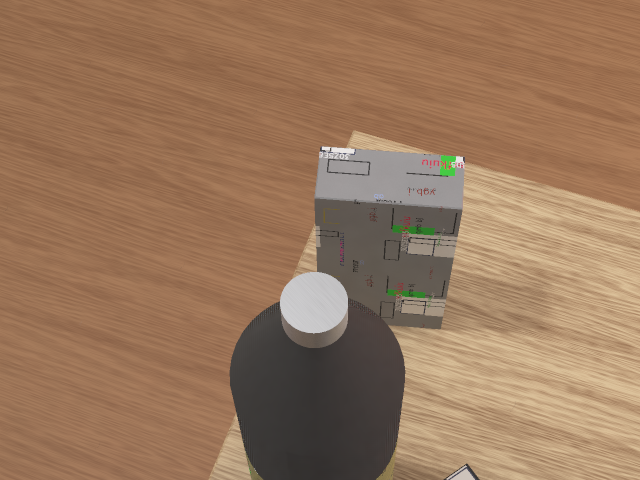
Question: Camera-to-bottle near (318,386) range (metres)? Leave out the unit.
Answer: 0.52

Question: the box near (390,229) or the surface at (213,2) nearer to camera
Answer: box near (390,229)

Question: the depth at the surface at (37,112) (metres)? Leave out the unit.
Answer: 2.03

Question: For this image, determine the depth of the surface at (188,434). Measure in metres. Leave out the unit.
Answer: 1.73

